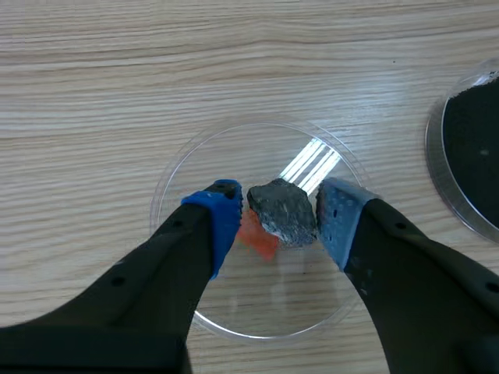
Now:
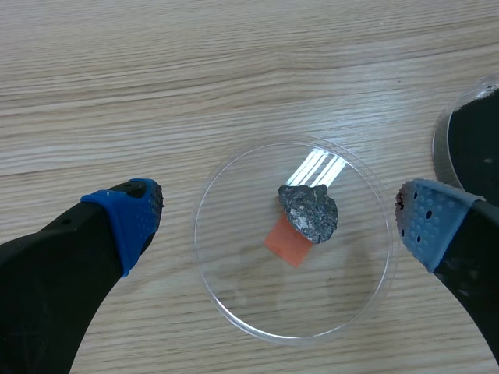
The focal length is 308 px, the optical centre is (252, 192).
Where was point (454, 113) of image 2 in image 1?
[451, 99]
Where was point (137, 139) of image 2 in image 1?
[102, 110]
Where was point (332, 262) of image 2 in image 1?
[307, 255]
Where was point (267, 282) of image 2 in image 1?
[234, 273]
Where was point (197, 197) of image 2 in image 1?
[164, 177]
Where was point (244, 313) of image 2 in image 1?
[207, 306]
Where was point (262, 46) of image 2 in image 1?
[246, 15]
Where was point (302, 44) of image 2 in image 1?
[291, 15]
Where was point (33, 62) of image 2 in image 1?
out of view
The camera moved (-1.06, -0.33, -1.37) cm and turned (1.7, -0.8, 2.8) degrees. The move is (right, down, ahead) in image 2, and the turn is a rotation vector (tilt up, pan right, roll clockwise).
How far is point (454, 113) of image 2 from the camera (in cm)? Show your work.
In image 1: (451, 99)
Lens distortion: small
Corrected for the turn = (451, 99) rotated by (-1.7, 0.8, -2.8) degrees = (451, 98)
Parallax in y = 98 - 113 = -15 px
Pixels from centre = 98 - 192 = -94 px
Depth = (focal length × move down - pixels from centre × move ahead) / parallax = (308 × (-0.33) - (-94) × (-1.37)) / (-15) = (-101.64 - 128.78) / (-15) = -230.42 / (-15) = 15.4 cm
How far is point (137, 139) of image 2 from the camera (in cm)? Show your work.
In image 1: (102, 110)
Lens distortion: small
Corrected for the turn = (102, 110) rotated by (-1.7, 0.8, -2.8) degrees = (105, 127)
Parallax in x = 105 - 137 = -32 px
Pixels from centre = 105 - 252 = -147 px
Depth = (focal length × move right - pixels from centre × move ahead) / parallax = (308 × (-1.06) - (-147) × (-1.37)) / (-32) = (-326.48 - 201.39) / (-32) = -527.87 / (-32) = 16.5 cm
